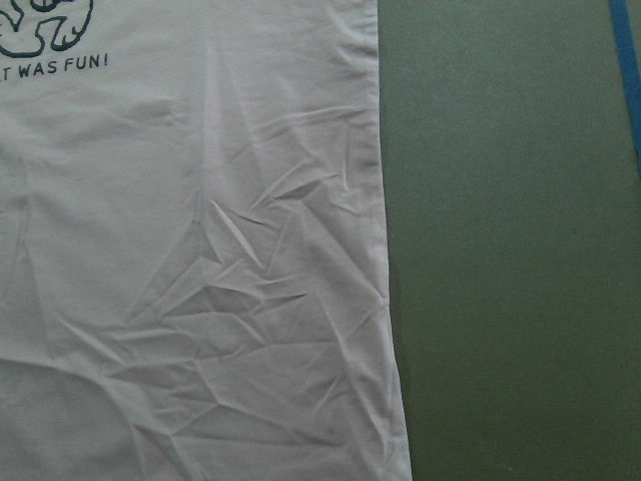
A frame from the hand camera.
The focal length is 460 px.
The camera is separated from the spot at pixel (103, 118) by 0.31m.
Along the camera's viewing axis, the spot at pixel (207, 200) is 0.29m out.
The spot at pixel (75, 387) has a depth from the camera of 0.27m.
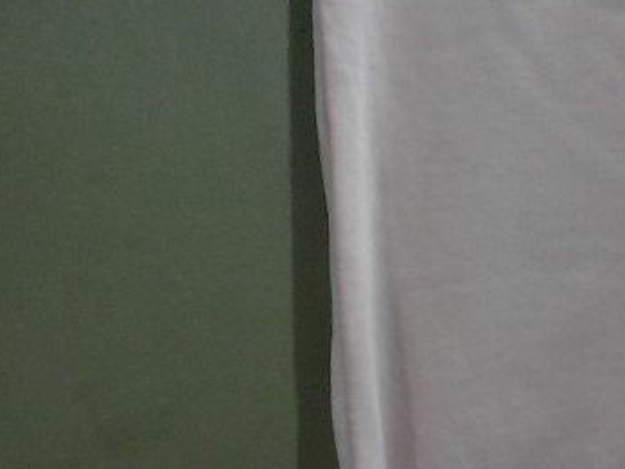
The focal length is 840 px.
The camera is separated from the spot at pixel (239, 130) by 0.16m.
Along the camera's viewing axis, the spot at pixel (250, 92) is 0.16m out.
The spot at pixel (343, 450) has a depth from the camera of 0.16m.
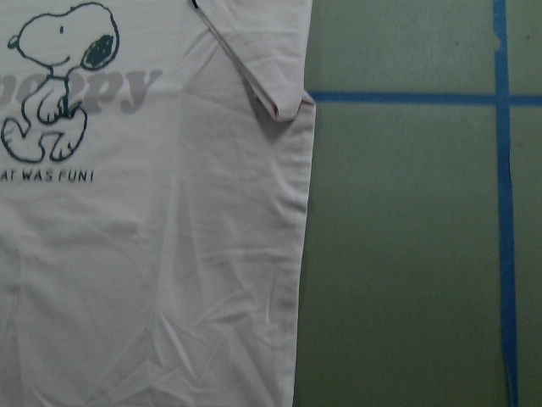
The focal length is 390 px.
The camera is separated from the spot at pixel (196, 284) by 0.30m.
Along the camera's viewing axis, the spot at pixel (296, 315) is 0.29m out.
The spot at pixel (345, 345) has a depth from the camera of 0.28m.
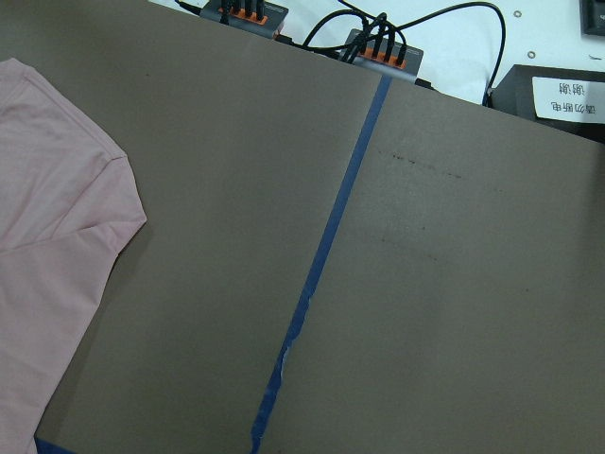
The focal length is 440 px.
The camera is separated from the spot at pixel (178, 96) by 0.41m.
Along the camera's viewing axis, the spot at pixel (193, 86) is 0.42m out.
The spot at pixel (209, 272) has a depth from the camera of 0.37m.
